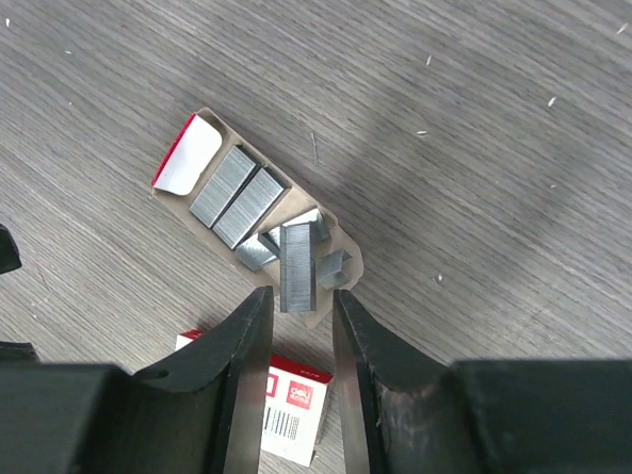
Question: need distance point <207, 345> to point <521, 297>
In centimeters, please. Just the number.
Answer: 11.6

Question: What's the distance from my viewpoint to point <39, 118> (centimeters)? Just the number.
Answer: 19.6

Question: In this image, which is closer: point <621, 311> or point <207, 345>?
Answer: point <207, 345>

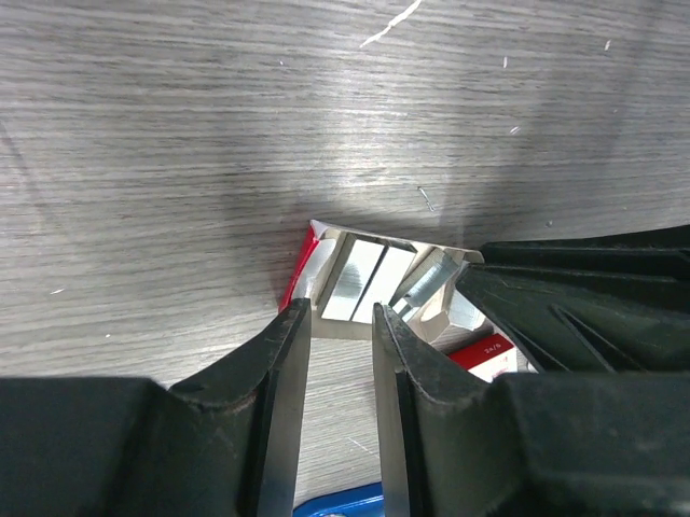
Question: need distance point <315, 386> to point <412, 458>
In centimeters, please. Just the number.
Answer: 12.8

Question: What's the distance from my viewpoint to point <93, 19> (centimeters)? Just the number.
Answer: 9.5

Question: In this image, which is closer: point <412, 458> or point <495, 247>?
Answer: point <412, 458>

